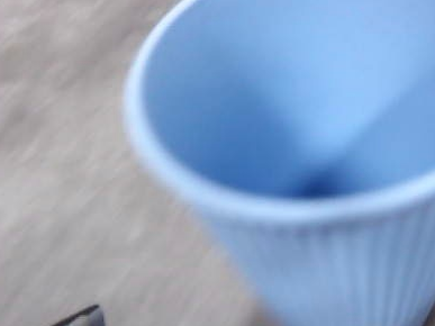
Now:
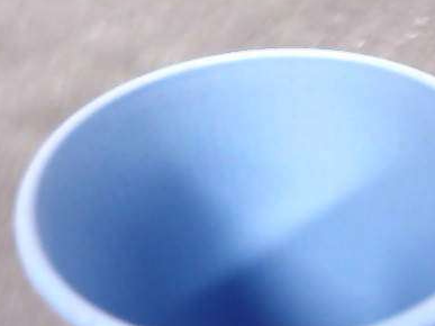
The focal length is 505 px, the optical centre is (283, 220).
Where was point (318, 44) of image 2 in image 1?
out of view
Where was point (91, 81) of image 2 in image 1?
[44, 13]
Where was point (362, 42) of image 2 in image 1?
out of view
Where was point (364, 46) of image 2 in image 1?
out of view
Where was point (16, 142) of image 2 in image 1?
out of view
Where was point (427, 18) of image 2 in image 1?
out of view
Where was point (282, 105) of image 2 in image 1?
out of view
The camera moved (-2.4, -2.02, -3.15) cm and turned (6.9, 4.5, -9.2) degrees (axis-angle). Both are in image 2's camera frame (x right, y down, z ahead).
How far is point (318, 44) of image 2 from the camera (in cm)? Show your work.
In image 1: out of view, so can't triangulate
Estimated depth ≈ 40.5 cm
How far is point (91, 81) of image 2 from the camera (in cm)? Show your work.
In image 1: (44, 13)
Lens distortion: small
With the camera's turn undone = (44, 13) rotated by (-6.9, -4.5, 9.2) degrees = (38, 37)
Disparity in x = 38 - 91 = -53 px
Pixels from centre = 38 - 283 = -245 px
Depth = (focal length × move right - pixels from centre × move ahead) / disparity = (505 × (-2.4) - (-245) × (-3.15)) / (-53) = (-1212 - 771.75) / (-53) = -1983.75 / (-53) = 37.4 cm
